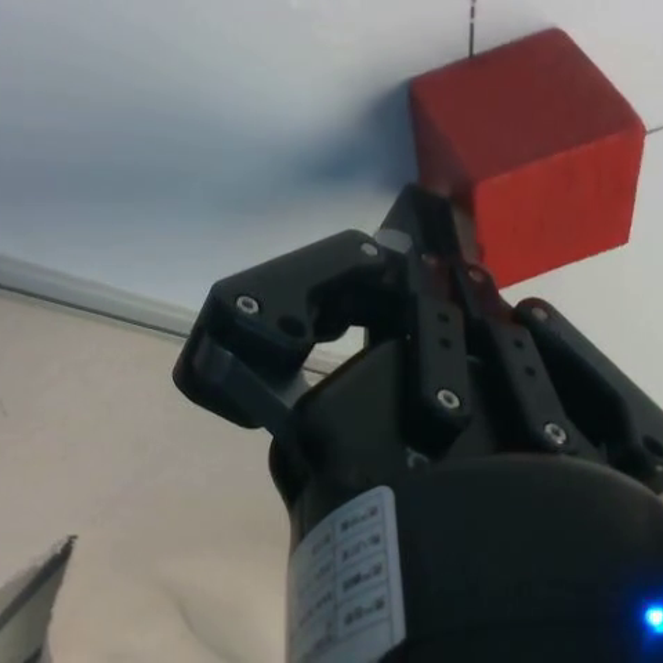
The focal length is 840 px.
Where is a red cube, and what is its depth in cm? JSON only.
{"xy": [526, 137], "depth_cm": 23.1}
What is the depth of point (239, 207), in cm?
28.8
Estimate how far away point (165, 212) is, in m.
0.281
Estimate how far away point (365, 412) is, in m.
0.143
